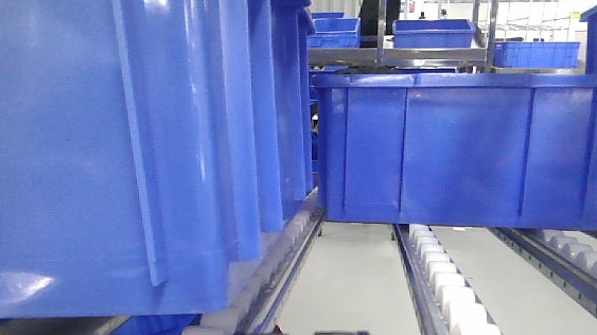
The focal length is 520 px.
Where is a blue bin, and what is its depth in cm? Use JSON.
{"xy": [449, 150], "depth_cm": 59.2}
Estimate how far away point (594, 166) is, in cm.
56.6
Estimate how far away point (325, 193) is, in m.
0.647
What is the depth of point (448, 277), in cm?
42.4
